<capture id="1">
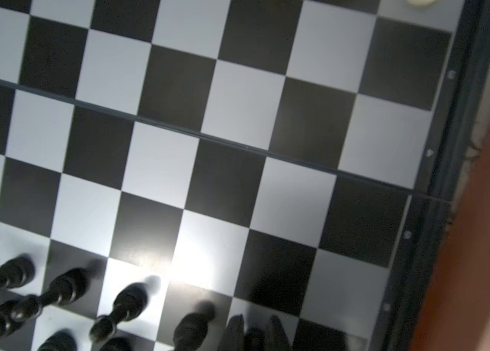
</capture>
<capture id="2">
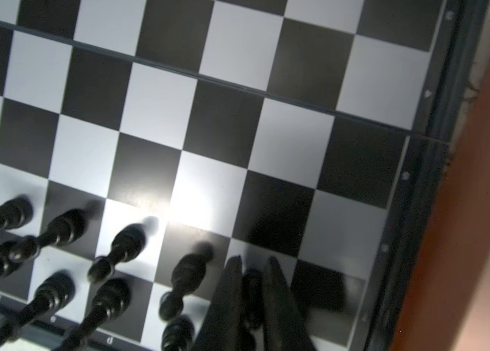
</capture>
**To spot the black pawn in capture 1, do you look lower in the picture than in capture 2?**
yes

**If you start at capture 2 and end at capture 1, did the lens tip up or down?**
up

